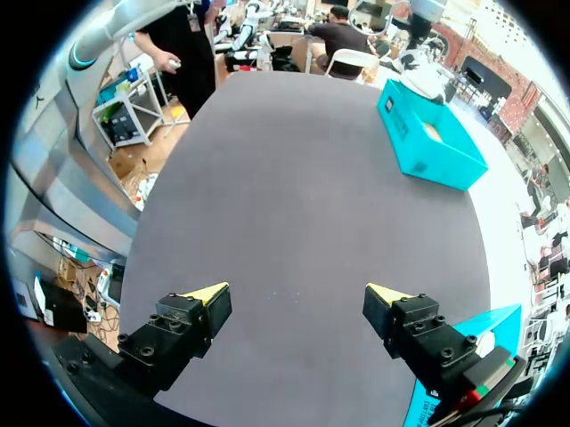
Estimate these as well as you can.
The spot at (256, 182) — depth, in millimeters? 389 mm
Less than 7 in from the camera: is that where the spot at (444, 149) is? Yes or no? no
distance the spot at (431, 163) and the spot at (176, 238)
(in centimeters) 62.4 cm
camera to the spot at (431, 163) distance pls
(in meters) 0.385 m
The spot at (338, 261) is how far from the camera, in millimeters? 329 mm
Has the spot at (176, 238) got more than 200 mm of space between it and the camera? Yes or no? yes
